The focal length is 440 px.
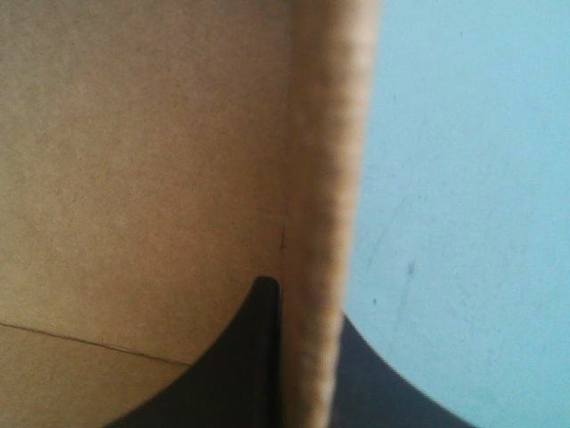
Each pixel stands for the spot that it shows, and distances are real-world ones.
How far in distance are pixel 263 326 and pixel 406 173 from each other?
28.0 cm

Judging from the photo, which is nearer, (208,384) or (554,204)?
(208,384)

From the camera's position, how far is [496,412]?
12.28 inches

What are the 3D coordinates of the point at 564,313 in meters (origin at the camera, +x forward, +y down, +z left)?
(0.327, 0.088, -0.206)

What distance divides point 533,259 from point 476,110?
124 mm

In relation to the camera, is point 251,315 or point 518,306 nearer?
point 251,315

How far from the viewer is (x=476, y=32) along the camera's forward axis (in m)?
0.378

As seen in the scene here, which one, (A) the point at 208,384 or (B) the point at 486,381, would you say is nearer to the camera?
(A) the point at 208,384

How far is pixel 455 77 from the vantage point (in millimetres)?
368

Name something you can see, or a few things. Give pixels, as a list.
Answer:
- box (134, 160)
- cover (178, 178)

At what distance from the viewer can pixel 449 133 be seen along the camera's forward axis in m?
0.357

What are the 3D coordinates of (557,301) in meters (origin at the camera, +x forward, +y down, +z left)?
(0.329, 0.080, -0.202)

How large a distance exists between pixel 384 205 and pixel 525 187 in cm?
11.2

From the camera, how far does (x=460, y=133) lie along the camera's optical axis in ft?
1.171

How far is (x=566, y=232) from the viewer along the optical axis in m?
0.340

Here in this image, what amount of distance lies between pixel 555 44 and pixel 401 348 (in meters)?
0.286

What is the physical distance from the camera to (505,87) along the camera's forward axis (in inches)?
14.45

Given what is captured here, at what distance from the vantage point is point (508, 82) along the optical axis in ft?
1.207
